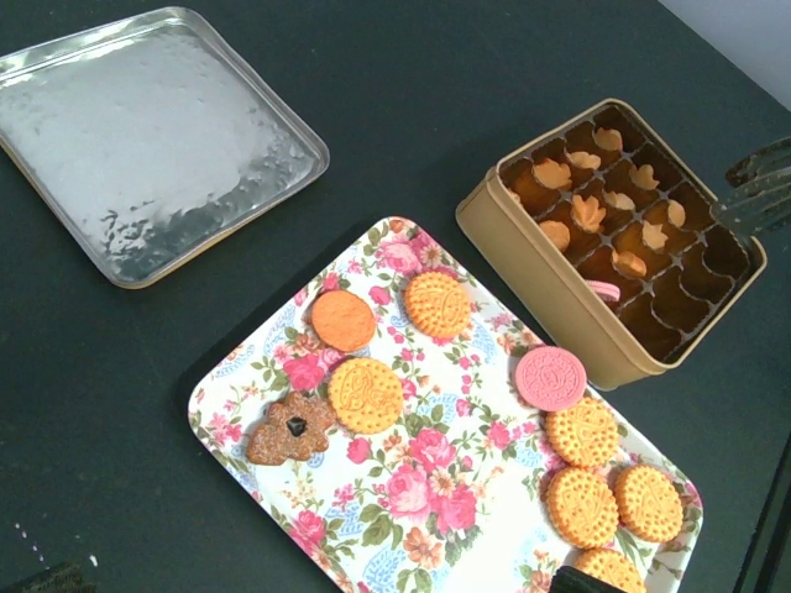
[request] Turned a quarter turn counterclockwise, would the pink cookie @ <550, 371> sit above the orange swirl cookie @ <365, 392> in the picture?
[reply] Yes
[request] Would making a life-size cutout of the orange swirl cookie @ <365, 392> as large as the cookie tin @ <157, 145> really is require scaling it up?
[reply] Yes
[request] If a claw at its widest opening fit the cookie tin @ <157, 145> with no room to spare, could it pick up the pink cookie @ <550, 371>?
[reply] Yes
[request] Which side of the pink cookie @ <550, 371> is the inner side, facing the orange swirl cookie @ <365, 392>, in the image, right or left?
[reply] Left
